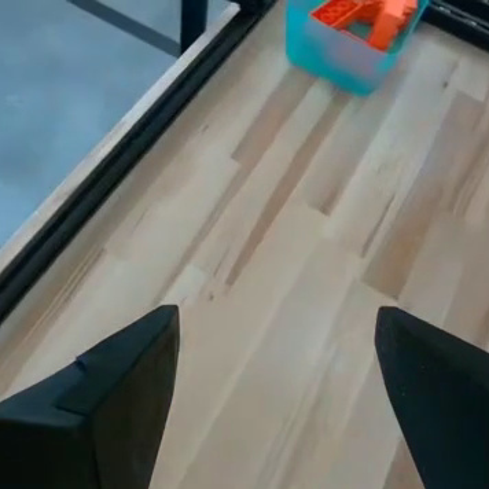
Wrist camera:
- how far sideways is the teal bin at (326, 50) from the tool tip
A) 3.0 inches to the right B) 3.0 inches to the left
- A) 3.0 inches to the right
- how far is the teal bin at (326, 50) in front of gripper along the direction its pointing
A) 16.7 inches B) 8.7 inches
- A) 16.7 inches
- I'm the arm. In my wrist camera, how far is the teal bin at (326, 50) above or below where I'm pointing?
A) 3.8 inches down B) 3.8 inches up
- B) 3.8 inches up
